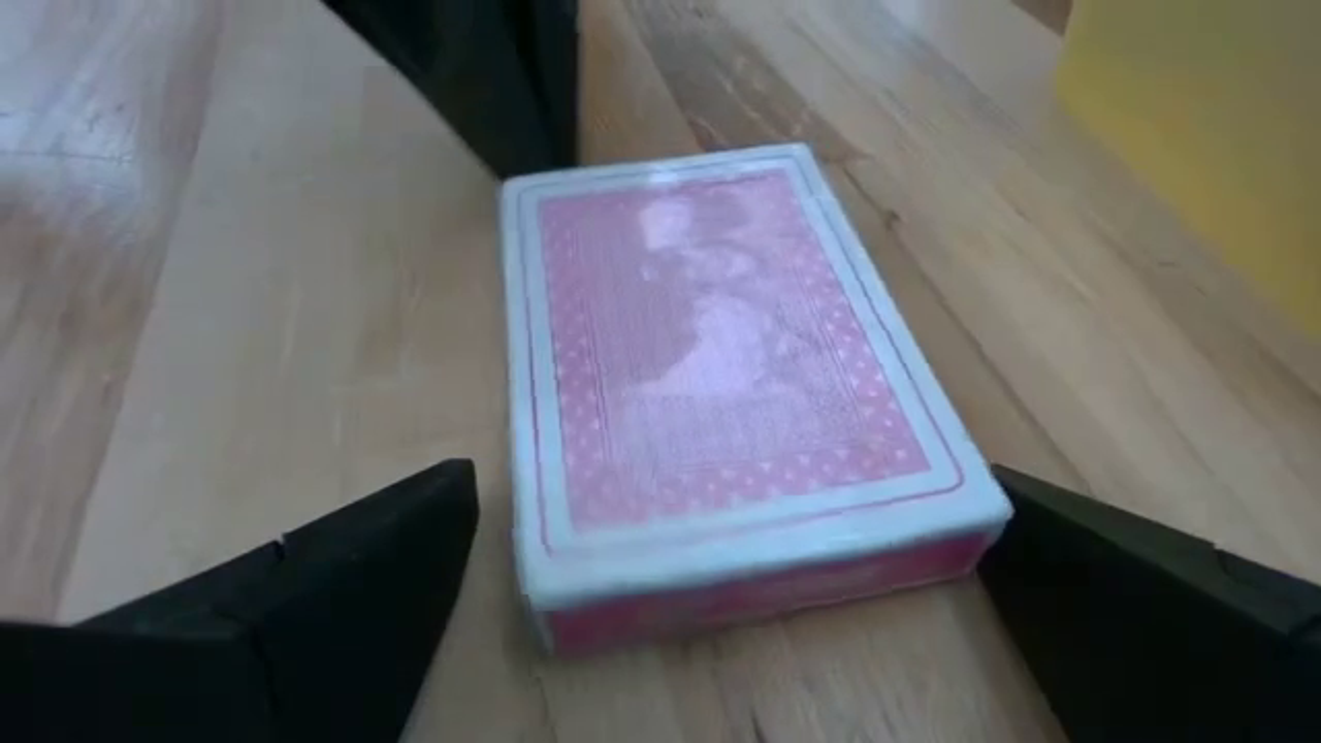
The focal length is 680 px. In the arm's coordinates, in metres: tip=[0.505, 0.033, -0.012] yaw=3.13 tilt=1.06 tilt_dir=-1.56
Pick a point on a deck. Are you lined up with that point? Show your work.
Deck: at (723, 393)
Spot straight below the gripper: (726, 487)
Gap right in the image ≈ 0.000 m
Gap up in the image ≈ 0.005 m
Image right, in the arm's axes = (cos(yaw), sin(yaw)) = (cos(3.13), sin(3.13)) = (-1.000, 0.012)
Image up, in the arm's axes = (-sin(yaw), cos(yaw)) = (-0.012, -1.000)
Move = gap right × image right + gap up × image up = 0.000 × (-1.000, 0.012) + 0.005 × (-0.012, -1.000) = (0.000, -0.005) m
Target = tip + move = (0.505, 0.033) + (0.000, -0.005) = (0.505, 0.028) m
Length of the move = √(0.000² + (-0.005)²) = 0.005 m
Lined up (within 0.02 m)? 0.005 < 0.02, so yes
